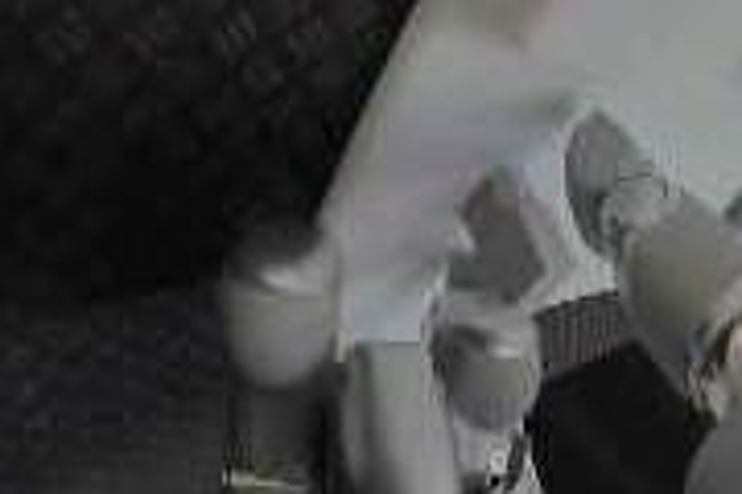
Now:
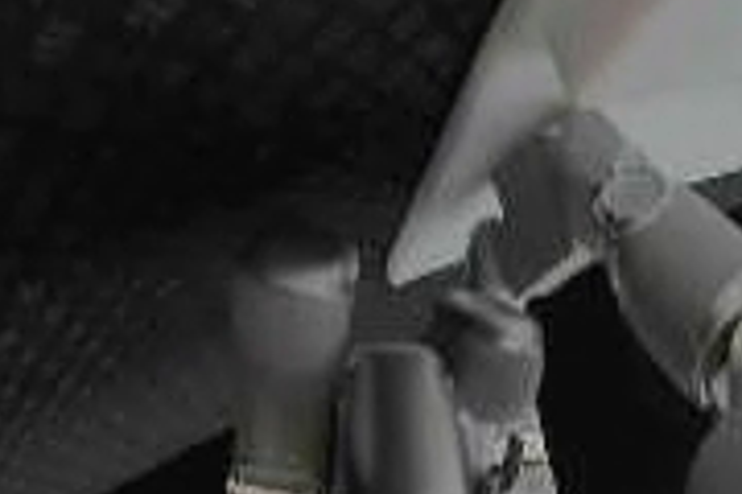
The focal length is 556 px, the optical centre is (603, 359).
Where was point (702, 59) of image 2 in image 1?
[631, 47]
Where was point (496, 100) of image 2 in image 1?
[411, 110]
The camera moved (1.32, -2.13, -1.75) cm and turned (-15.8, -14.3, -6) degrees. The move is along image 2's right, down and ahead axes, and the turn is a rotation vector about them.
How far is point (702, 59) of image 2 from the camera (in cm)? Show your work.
Match in image 1: (631, 47)
Lens distortion: too large to triangulate
Estimated depth ≈ 8.4 cm
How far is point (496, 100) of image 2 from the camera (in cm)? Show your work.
Match in image 1: (411, 110)
Lens distortion: too large to triangulate
Estimated depth ≈ 9.7 cm
